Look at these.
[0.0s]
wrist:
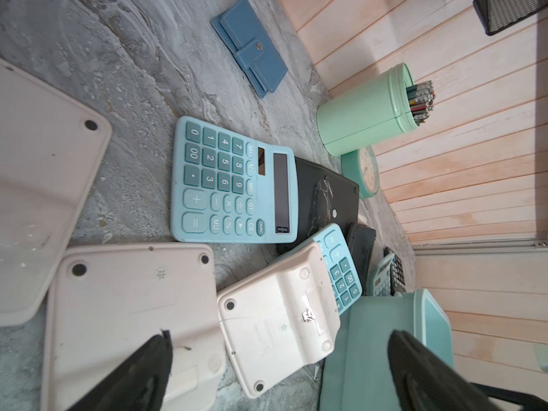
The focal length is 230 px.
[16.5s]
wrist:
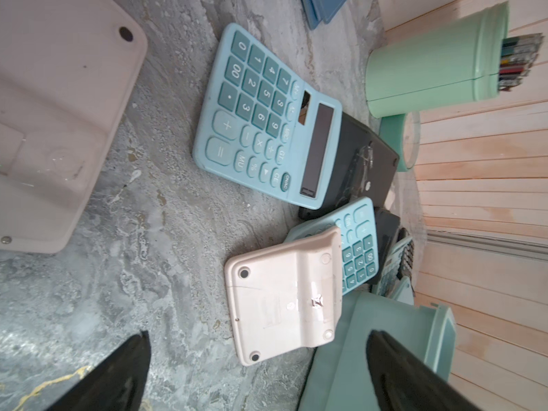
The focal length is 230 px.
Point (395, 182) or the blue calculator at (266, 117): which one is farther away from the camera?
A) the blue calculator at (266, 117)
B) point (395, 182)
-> B) point (395, 182)
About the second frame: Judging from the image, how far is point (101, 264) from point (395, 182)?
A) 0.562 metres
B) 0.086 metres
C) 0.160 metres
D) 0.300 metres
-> A) 0.562 metres
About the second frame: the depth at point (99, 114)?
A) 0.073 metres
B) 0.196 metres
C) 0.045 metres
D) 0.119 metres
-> D) 0.119 metres
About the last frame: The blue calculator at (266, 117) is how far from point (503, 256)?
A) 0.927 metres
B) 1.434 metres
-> A) 0.927 metres
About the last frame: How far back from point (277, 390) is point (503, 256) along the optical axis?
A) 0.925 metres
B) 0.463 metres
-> B) 0.463 metres
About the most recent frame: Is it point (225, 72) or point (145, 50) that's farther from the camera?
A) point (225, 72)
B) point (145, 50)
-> A) point (225, 72)
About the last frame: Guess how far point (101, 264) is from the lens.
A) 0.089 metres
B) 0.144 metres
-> B) 0.144 metres
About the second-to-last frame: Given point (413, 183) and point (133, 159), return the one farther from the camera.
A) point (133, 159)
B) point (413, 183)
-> B) point (413, 183)
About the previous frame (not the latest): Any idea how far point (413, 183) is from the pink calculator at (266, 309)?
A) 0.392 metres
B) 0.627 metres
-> B) 0.627 metres
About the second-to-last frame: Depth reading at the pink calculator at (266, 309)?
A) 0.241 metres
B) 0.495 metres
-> A) 0.241 metres
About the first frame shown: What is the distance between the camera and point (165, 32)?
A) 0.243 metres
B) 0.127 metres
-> A) 0.243 metres
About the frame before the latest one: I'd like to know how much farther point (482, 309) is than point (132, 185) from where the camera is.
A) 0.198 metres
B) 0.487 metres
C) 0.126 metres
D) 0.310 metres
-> B) 0.487 metres
